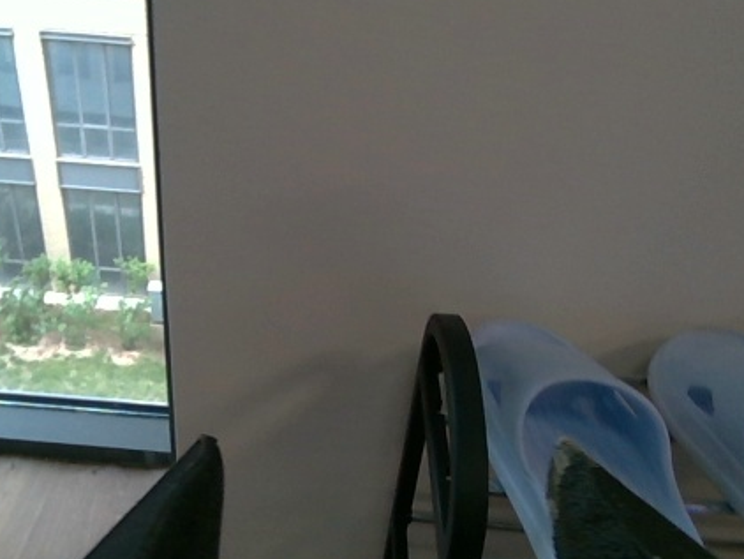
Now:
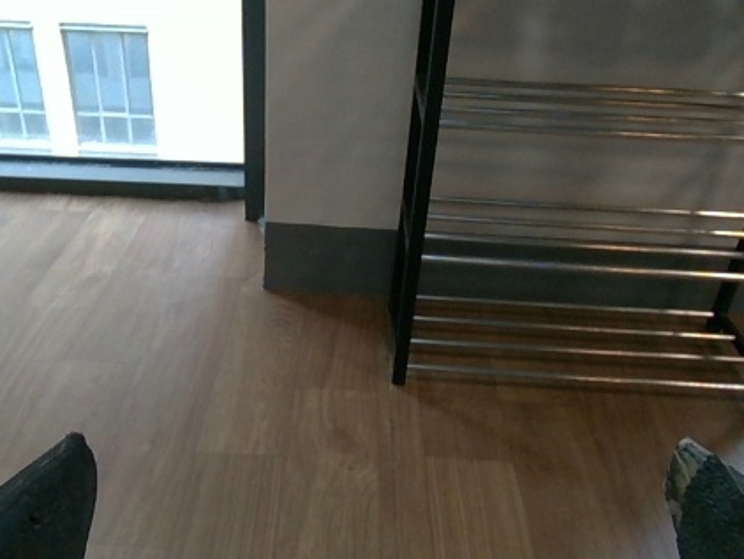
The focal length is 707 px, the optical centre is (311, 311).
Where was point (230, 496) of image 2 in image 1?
hidden
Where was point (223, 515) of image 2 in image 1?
out of view
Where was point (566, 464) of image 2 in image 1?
hidden
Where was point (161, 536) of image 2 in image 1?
out of view
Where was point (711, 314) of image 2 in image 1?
hidden
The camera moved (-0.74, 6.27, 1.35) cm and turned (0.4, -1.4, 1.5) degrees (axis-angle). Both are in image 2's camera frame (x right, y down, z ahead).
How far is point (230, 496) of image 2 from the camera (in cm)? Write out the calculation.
Same point in image 1: hidden, so can't triangulate
Depth: about 74.5 cm
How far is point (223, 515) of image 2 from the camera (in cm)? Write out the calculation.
Same point in image 1: out of view, so can't triangulate
Depth: about 72.3 cm
